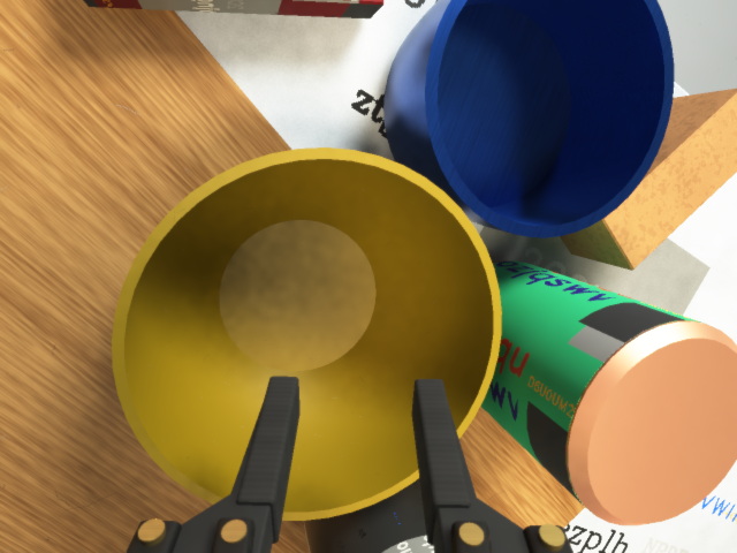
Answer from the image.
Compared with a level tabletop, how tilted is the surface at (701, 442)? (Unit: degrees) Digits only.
0
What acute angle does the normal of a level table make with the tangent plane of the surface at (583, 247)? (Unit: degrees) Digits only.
0
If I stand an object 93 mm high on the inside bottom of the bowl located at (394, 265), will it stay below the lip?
No.
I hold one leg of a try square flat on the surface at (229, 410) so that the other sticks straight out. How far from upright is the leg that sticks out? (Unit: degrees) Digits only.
63
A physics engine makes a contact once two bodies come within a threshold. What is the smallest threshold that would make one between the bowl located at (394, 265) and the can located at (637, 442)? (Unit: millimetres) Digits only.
6
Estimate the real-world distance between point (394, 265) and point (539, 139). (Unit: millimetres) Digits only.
98
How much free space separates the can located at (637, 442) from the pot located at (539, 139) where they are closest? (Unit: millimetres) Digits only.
21
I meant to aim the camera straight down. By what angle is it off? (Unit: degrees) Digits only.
20
